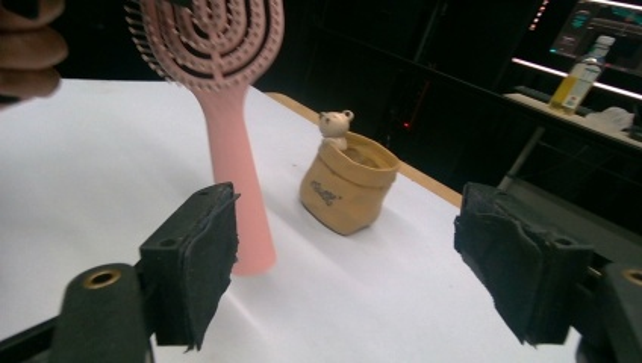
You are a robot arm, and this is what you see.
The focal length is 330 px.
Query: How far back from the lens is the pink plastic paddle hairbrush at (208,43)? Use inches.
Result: 6.6
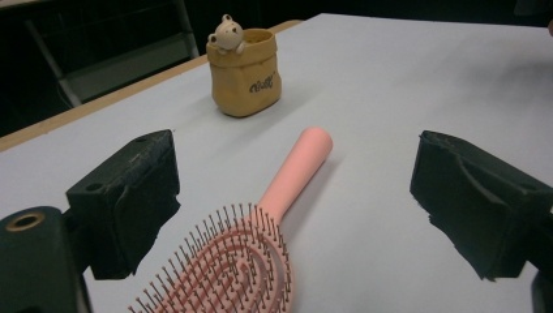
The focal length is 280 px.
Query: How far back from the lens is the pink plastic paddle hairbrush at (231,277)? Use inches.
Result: 6.2
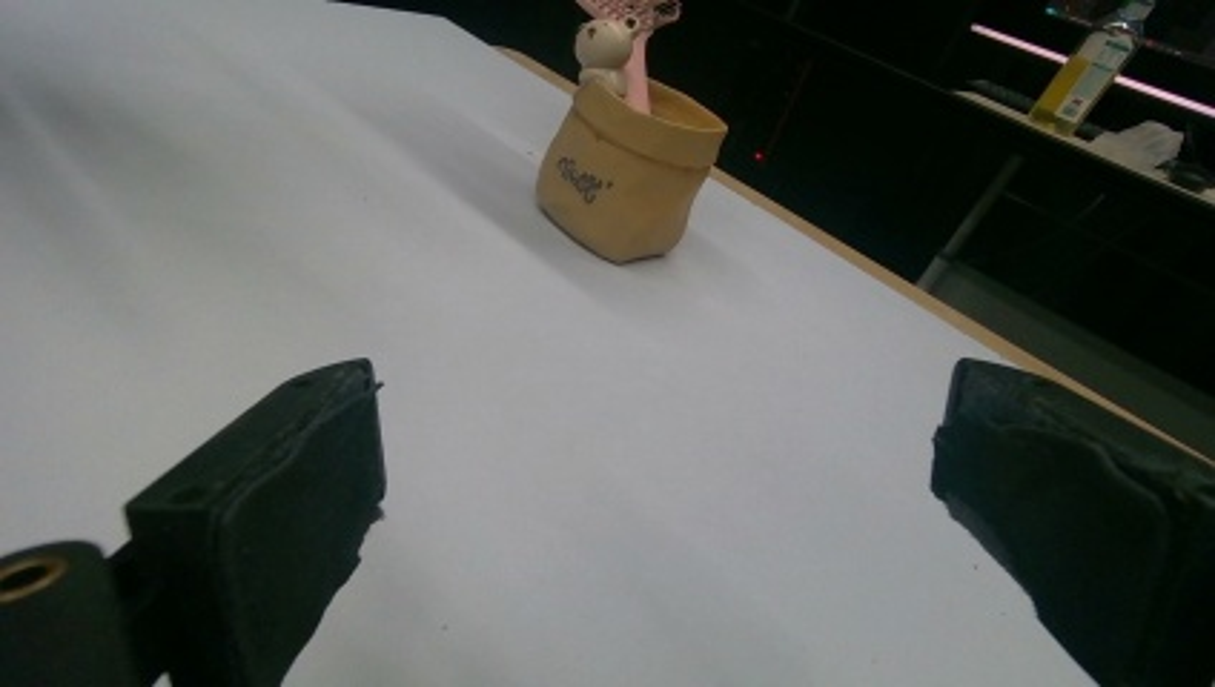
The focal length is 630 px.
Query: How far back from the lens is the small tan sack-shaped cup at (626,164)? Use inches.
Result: 11.6
